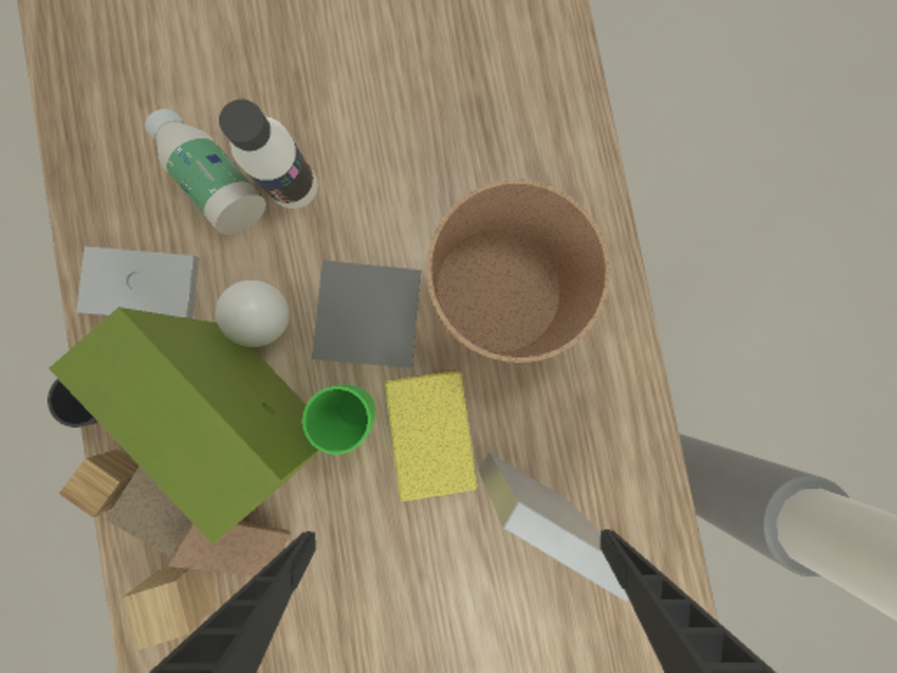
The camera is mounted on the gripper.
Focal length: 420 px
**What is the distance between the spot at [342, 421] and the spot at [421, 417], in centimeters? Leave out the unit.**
7.5

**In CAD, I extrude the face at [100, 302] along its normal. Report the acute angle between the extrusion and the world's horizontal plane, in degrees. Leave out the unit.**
90

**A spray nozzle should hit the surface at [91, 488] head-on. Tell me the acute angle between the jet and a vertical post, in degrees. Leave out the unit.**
0

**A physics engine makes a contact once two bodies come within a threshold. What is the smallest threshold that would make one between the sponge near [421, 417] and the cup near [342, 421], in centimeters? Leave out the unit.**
1.0

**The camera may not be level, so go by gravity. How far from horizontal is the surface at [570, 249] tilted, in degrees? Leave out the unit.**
87

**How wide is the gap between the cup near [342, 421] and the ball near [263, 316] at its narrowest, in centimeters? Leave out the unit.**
6.6

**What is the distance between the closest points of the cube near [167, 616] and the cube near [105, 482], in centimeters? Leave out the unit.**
6.6

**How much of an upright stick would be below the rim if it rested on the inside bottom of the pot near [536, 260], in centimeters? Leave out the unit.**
9.1

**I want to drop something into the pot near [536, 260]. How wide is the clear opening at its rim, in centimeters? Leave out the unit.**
12.6

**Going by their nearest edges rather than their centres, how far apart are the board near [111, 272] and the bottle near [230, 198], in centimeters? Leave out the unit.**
3.5

